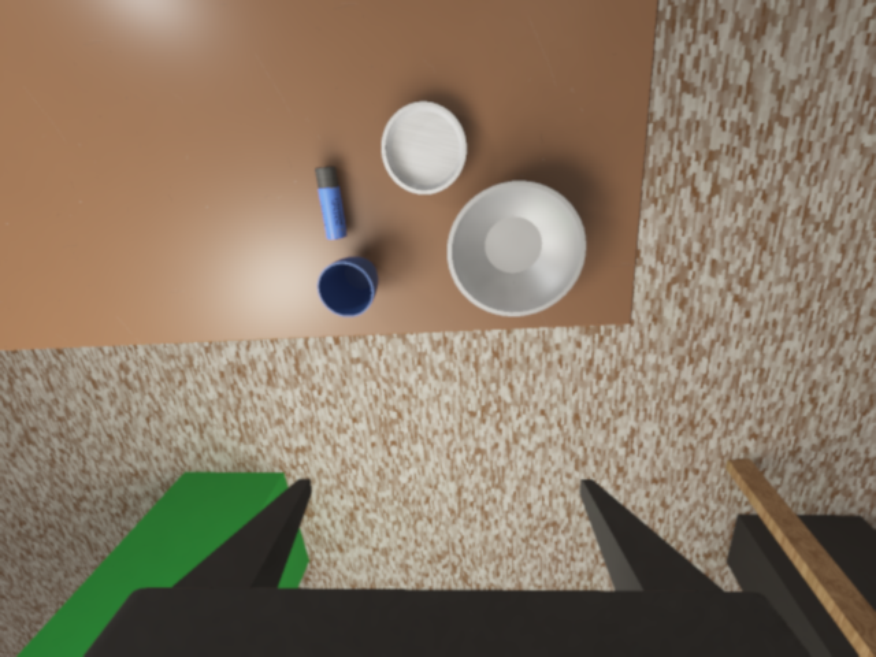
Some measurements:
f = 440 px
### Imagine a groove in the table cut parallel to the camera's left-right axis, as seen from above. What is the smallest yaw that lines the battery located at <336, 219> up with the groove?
85 deg

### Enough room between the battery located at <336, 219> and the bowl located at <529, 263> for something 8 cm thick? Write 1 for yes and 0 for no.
1

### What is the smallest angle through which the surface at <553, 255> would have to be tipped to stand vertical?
52 deg

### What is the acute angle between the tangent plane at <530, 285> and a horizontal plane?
39 deg

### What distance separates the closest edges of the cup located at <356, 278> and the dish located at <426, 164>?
8 cm

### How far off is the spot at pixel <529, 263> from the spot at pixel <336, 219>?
20 cm

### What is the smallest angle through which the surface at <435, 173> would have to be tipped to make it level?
1 deg

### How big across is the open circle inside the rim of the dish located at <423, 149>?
7 cm

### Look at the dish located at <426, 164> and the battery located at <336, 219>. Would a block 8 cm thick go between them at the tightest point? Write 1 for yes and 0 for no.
0

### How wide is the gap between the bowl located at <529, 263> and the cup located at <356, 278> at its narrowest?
8 cm

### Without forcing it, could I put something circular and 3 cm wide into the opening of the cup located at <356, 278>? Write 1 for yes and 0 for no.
1

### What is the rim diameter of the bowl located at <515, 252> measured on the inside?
12 cm

